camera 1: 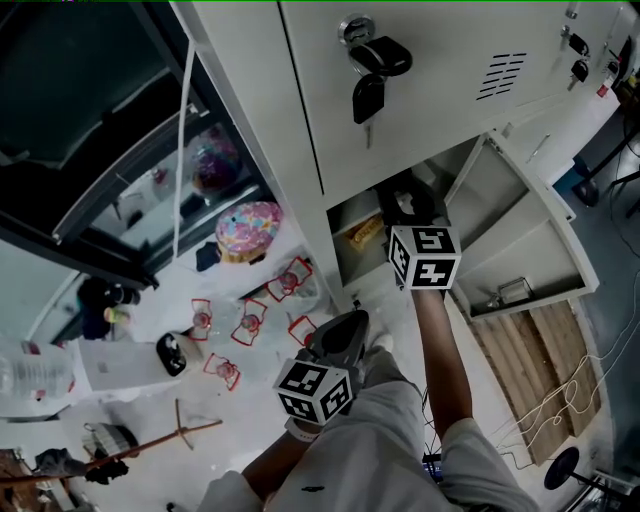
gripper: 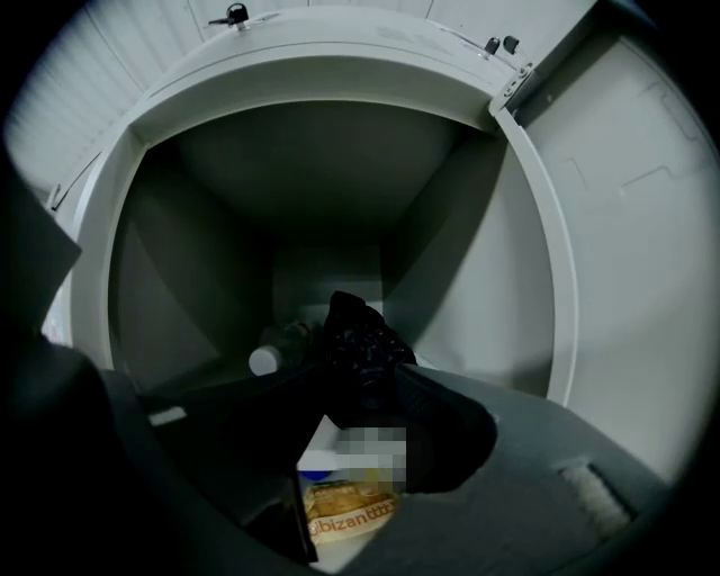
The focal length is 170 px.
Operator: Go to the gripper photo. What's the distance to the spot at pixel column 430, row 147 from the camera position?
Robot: 134 millimetres
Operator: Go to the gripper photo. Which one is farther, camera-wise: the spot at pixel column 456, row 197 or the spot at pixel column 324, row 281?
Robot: the spot at pixel column 324, row 281
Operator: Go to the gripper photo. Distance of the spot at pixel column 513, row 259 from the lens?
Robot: 89 millimetres
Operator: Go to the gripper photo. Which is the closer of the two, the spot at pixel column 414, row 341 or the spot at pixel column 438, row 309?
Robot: the spot at pixel column 438, row 309
